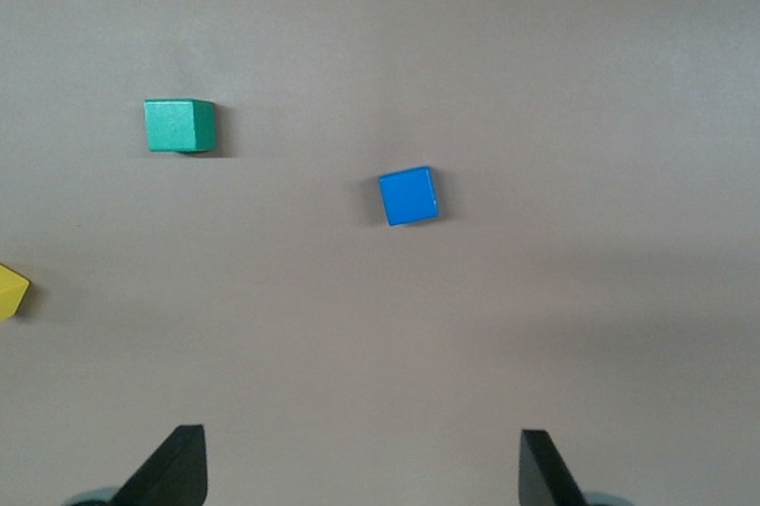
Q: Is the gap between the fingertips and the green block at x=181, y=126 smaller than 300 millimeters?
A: No
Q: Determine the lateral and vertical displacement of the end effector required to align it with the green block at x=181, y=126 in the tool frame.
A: Left by 198 millimeters; up by 134 millimeters
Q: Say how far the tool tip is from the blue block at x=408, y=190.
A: Around 371 millimeters
